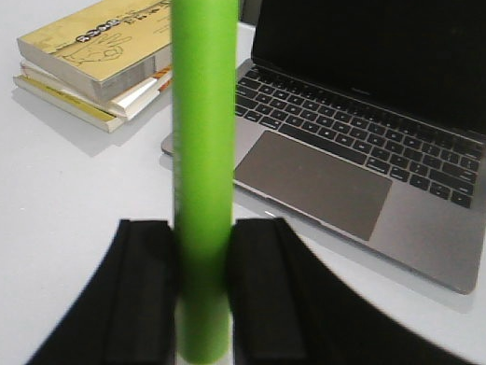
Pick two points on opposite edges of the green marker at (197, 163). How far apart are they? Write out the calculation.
Actual span ≈ 1.3 cm
Endpoints: (173, 163), (233, 163)
Span in the image = 233 − 173 = 60 px
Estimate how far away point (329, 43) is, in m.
0.548
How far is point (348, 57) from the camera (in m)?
0.544
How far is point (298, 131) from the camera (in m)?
0.503
